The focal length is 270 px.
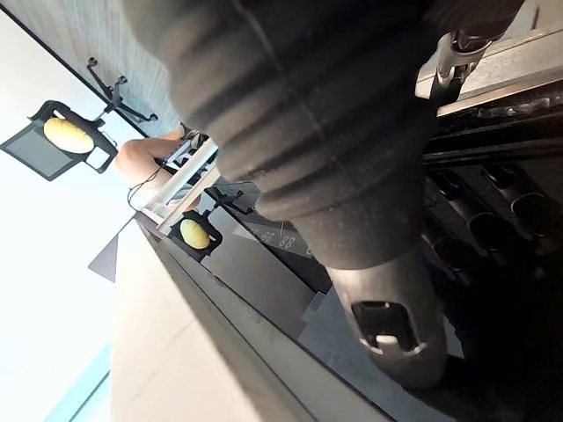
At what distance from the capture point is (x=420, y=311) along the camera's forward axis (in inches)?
2.88

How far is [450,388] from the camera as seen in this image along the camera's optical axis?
0.08m

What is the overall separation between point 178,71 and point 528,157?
0.498 feet

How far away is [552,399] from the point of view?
0.07m

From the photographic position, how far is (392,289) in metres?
0.07

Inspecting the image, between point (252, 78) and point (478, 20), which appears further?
point (478, 20)

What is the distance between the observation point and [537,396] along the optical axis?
6.8cm

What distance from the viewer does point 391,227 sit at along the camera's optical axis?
0.06 metres

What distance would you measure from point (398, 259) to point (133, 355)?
90 mm

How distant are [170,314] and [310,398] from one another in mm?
55

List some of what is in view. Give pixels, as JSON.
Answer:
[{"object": "dark dishwasher", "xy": [493, 220]}]

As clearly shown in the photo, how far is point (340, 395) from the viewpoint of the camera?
0.07 meters

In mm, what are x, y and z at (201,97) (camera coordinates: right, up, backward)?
(-17, 28, -61)

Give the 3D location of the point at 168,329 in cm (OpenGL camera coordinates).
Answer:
(-3.3, -3.4, -8.3)

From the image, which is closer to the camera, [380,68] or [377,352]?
[380,68]

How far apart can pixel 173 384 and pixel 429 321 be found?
6.9 cm

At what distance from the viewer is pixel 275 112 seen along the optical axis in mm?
56
